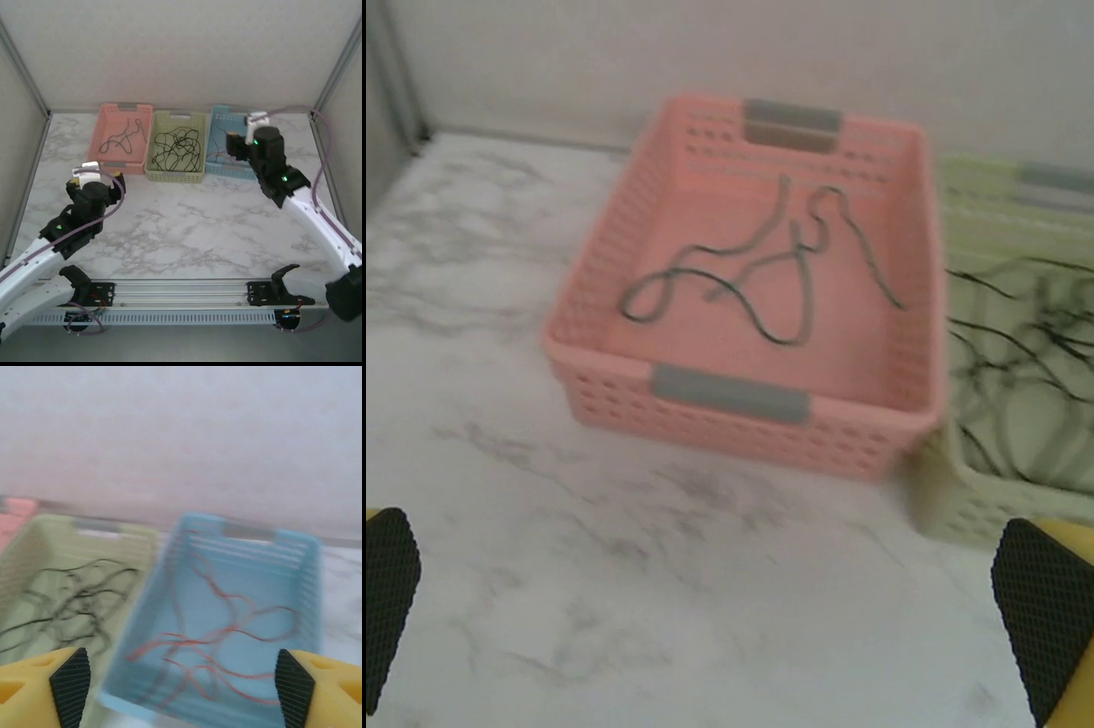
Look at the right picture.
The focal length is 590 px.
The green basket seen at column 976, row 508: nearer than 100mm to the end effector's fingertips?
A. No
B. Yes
A
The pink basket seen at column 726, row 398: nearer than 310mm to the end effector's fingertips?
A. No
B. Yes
B
